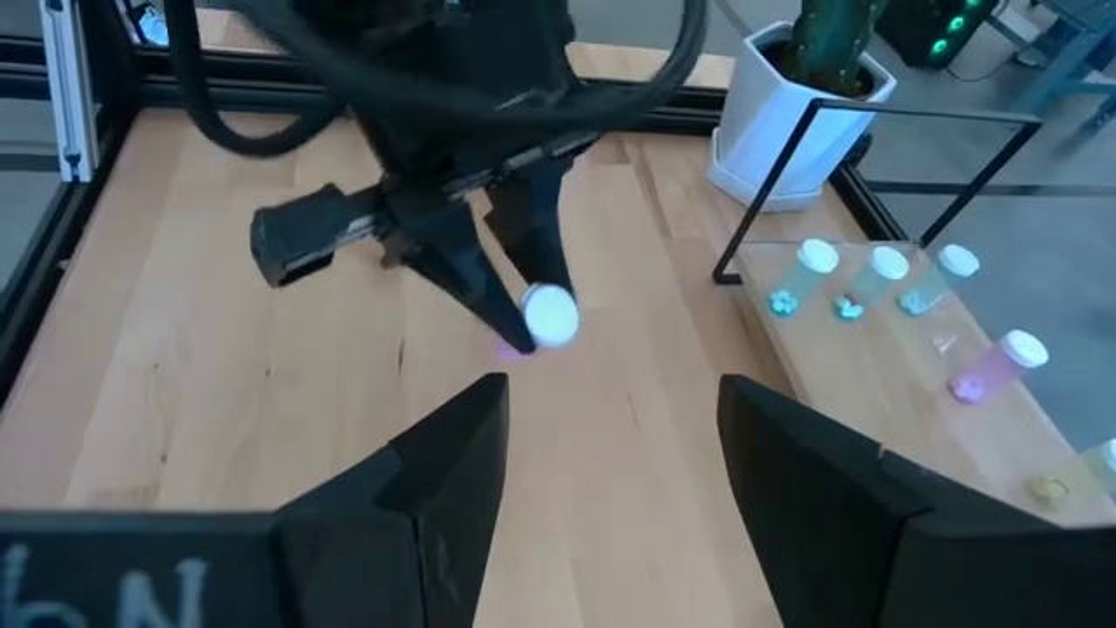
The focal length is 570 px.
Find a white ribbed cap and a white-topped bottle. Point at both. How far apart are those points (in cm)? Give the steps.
White ribbed cap: pixel (820, 255), depth ≈ 39.6 cm
White-topped bottle: pixel (954, 267), depth ≈ 42.5 cm
Difference across the image ≈ 11.7 cm
Depth difference = 42.5 - 39.6 = 2.9 cm
Total distance = √(difference across the image² + depth difference²) = √(11.7² + 2.9²) = 12.1 cm
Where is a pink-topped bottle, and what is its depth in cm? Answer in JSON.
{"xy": [1017, 354], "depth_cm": 37.5}
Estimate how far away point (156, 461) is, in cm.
33.4
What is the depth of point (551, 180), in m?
0.26
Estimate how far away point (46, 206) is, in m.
0.43
